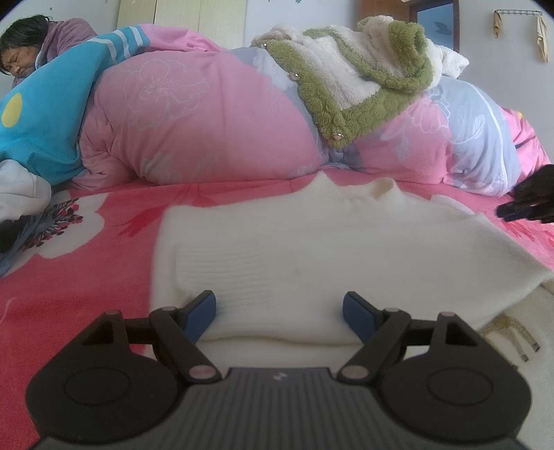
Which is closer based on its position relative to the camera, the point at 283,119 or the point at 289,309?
the point at 289,309

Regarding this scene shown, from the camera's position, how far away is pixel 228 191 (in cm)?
35.2

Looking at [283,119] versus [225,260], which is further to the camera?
[283,119]

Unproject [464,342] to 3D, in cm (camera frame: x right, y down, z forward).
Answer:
(6.7, 3.8, 6.9)

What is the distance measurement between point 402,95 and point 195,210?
0.376 m

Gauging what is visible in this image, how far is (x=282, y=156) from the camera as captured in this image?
391 mm

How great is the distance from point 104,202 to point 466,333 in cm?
40.1

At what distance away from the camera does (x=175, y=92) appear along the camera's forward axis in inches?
12.27

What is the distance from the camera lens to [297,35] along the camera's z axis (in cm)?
38.2

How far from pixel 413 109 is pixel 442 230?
274 millimetres

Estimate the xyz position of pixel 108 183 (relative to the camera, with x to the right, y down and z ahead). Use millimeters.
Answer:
(-280, -86, 354)

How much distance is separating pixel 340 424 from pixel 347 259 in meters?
0.159

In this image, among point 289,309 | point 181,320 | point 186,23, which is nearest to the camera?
point 181,320

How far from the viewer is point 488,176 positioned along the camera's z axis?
439mm

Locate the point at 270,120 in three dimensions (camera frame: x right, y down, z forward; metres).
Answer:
(-0.012, -0.177, 0.368)

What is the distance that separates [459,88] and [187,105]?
20.89 inches

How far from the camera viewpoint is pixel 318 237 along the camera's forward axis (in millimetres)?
213

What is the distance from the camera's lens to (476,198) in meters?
0.445

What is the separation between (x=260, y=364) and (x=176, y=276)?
80 mm

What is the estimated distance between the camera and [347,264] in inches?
7.47

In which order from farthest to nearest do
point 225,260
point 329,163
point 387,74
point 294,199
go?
1. point 329,163
2. point 387,74
3. point 294,199
4. point 225,260

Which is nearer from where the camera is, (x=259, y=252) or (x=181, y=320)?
(x=181, y=320)

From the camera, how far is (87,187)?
1.112ft
